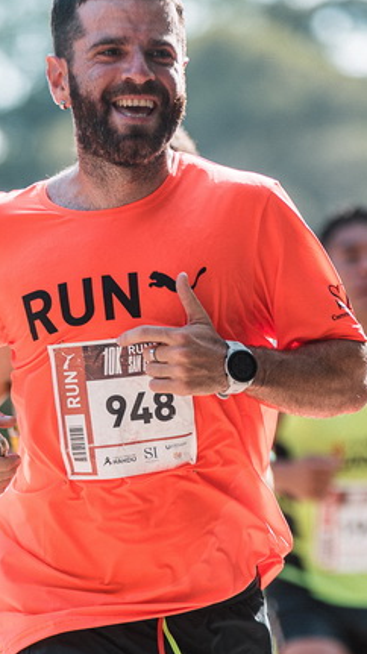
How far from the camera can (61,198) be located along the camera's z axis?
21.4 feet

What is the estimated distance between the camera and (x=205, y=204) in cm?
623

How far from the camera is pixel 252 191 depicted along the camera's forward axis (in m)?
6.22

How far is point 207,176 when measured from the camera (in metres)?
6.38

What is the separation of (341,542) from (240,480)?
4161 millimetres

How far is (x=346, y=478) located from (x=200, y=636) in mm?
4424

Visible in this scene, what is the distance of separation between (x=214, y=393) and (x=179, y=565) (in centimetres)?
45

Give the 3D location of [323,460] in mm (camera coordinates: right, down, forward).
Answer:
(474, 451, 10243)

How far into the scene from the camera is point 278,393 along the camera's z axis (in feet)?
19.3

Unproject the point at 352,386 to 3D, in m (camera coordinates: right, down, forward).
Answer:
(0.34, 0.12, 6.09)

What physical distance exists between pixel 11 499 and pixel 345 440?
406 centimetres

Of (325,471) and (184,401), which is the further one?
(325,471)

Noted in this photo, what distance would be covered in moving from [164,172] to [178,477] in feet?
2.32

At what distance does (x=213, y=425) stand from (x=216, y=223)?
410 mm

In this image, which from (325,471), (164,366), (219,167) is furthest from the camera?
(325,471)

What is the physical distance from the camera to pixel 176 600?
20.0ft

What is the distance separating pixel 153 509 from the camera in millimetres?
6103

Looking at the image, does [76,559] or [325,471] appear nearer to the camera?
[76,559]

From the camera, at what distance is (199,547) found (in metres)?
6.13

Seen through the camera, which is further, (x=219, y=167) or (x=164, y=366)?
(x=219, y=167)

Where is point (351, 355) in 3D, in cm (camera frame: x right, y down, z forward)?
(34, 6, 611)

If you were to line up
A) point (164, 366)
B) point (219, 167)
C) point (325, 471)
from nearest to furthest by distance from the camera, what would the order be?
1. point (164, 366)
2. point (219, 167)
3. point (325, 471)

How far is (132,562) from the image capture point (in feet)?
20.0
